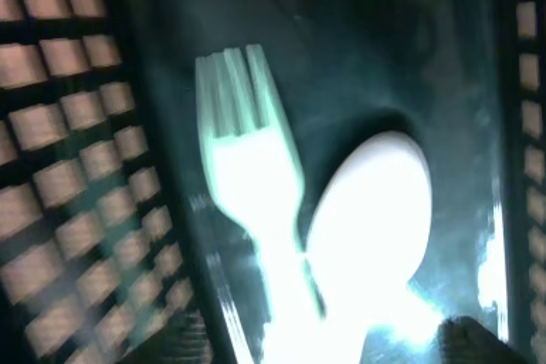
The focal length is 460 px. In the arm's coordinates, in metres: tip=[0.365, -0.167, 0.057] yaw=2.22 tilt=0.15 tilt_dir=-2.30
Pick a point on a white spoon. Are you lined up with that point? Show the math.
White spoon: pixel (369, 228)
Spot straight below the gripper: (320, 233)
Error right in the image ≈ 0.016 m
Error up in the image ≈ 0.003 m
Image right, in the arm's axes = (cos(yaw), sin(yaw)) = (cos(2.22), sin(2.22)) = (-0.605, 0.797)
Image up, in the arm's axes = (-sin(yaw), cos(yaw)) = (-0.797, -0.605)
Move = error right × image right + error up × image up = 0.016 × (-0.605, 0.797) + 0.003 × (-0.797, -0.605) = (-0.012, 0.011) m
Goal = tip + move = (0.365, -0.167) + (-0.012, 0.011) = (0.353, -0.156) m
Length of the move = √((-0.012)² + 0.011²) = 0.016 m
Lined up (within 0.02 m)? 0.016 < 0.02, so yes
